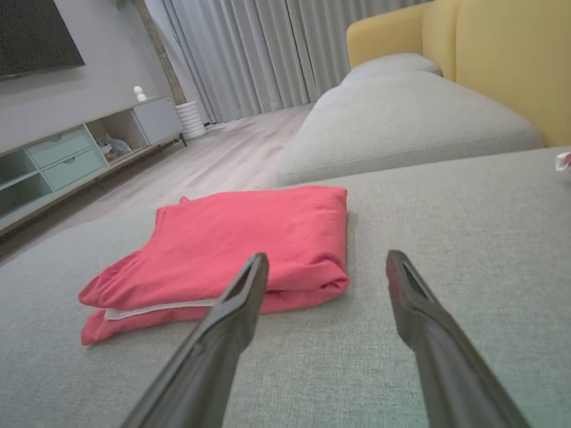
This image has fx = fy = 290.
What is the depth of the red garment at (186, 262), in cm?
23.3
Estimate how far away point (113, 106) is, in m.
2.496
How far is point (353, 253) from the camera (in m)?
0.244
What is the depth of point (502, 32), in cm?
74.4
